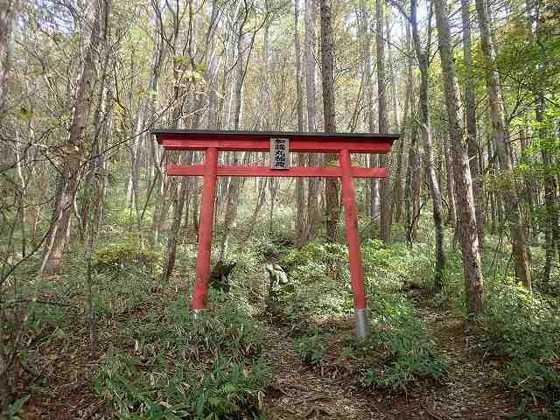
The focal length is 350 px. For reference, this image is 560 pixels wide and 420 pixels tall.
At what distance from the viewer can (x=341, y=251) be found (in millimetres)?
7043

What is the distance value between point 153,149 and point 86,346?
17.3ft

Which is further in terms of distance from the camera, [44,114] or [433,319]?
[44,114]

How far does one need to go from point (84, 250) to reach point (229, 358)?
5167mm

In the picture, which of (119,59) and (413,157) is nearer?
(119,59)

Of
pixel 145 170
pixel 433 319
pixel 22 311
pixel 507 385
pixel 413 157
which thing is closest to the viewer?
pixel 22 311

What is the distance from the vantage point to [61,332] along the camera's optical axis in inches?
145

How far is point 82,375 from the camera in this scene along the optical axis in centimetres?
337

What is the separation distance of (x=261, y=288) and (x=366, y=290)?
2277mm

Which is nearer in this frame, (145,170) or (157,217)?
(157,217)

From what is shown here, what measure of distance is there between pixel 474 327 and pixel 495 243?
25.0 feet

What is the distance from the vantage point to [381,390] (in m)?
3.85

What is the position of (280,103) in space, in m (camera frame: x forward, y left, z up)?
(14.38, -0.02, 4.35)

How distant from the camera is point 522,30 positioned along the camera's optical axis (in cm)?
587

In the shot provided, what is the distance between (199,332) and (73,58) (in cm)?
546

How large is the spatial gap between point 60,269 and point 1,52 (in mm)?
5274

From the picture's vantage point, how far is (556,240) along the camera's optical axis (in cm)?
632

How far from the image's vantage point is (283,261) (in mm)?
9477

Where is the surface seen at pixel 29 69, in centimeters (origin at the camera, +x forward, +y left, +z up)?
(788, 562, 315)

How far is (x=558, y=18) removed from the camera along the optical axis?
4.71m

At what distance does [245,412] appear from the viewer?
3.18 meters

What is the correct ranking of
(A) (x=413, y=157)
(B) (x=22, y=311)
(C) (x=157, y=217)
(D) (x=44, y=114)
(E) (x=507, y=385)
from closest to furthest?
(B) (x=22, y=311)
(E) (x=507, y=385)
(D) (x=44, y=114)
(C) (x=157, y=217)
(A) (x=413, y=157)

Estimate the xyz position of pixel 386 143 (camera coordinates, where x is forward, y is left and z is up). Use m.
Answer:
(5.20, -1.57, 0.98)
